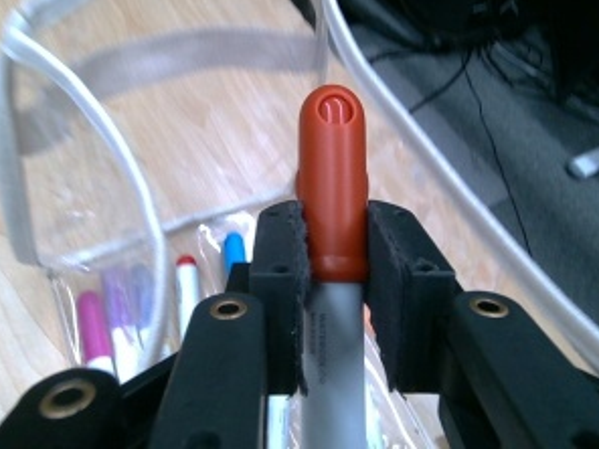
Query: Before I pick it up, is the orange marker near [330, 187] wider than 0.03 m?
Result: Nope.
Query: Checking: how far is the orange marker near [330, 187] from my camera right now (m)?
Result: About 0.109 m.
